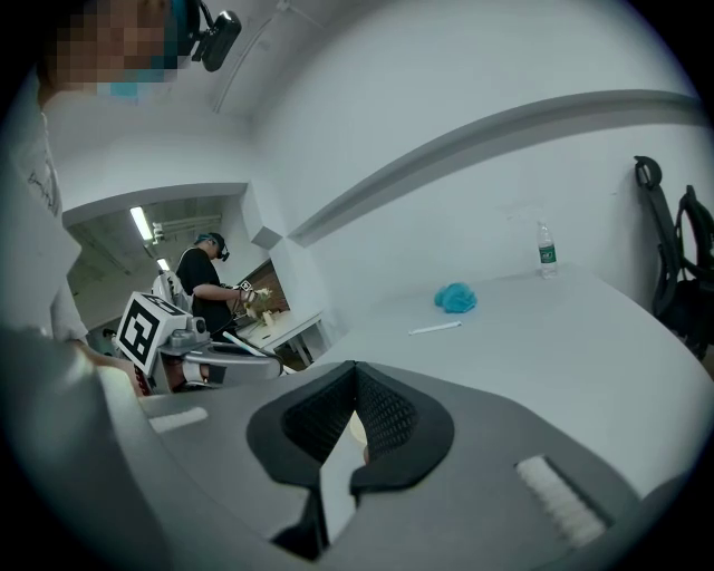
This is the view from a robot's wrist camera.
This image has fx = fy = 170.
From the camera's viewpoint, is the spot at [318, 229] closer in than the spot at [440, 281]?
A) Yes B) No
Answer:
B) No
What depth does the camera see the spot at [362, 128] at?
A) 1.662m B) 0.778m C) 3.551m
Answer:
B) 0.778m
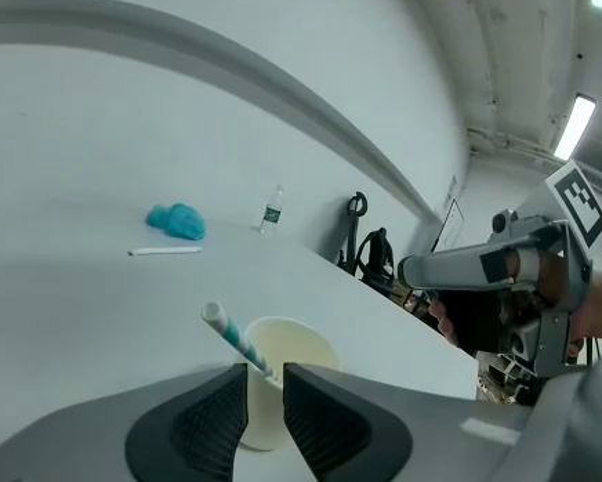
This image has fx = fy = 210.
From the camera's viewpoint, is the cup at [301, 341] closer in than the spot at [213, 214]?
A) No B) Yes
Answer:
B) Yes
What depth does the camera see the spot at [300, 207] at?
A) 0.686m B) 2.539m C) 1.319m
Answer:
C) 1.319m
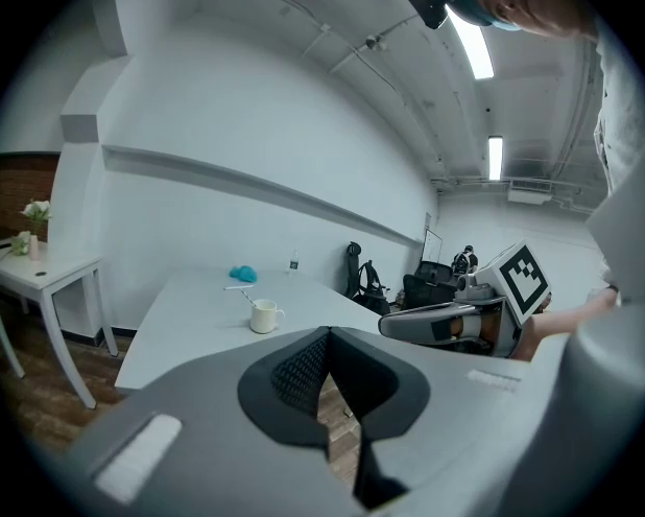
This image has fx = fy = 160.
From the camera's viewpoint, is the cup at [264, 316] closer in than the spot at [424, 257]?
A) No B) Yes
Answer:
B) Yes
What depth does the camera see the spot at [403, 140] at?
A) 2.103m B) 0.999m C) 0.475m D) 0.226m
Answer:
A) 2.103m
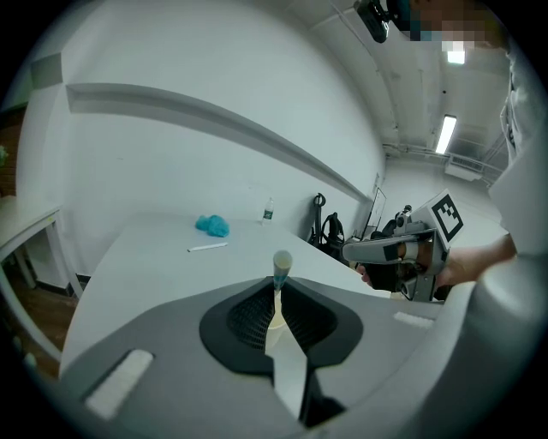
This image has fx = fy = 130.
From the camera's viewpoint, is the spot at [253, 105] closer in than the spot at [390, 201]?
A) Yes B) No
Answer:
A) Yes
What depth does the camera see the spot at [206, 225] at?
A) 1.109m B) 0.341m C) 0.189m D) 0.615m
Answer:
D) 0.615m
